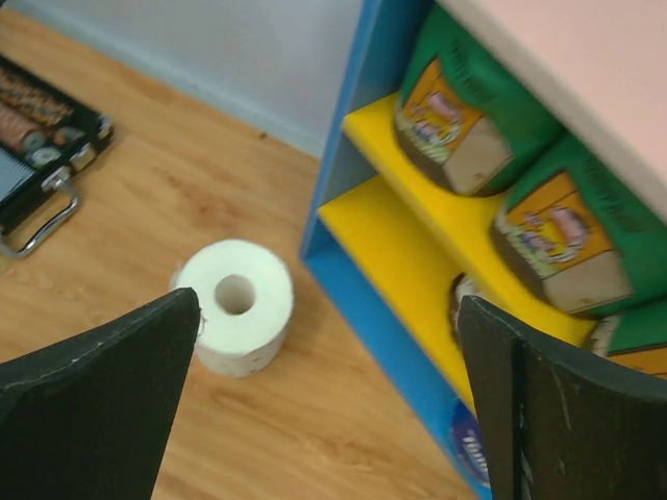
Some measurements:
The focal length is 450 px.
<question>The blue-and-white wrapper at (470, 448) is how far from the camera? Use a full sentence.</question>
<answer>The camera is separated from the blue-and-white wrapper at (470, 448) by 44.1cm.</answer>
<question>Point (347, 349) is how far from the camera? Use a full sentence.</question>
<answer>The camera is separated from point (347, 349) by 53.5cm.</answer>
<question>Point (21, 177) is how far from the camera? Use a full sentence.</question>
<answer>The camera is separated from point (21, 177) by 52.5cm.</answer>
